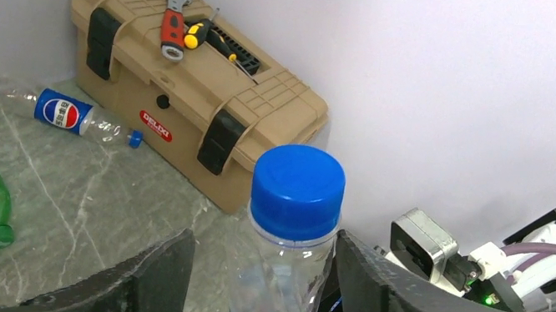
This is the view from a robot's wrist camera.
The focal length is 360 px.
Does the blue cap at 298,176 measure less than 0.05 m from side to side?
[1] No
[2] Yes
[2] Yes
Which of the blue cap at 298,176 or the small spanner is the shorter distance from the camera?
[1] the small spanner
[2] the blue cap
[2] the blue cap
